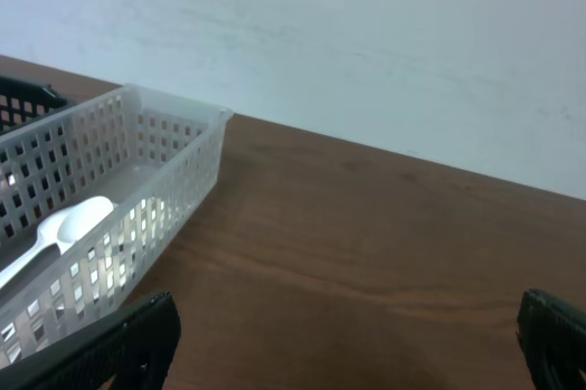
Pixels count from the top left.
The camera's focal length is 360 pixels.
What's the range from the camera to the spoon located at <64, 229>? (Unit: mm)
300

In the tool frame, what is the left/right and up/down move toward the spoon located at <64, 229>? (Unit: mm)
left: 232, down: 85

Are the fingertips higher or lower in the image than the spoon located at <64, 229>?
lower

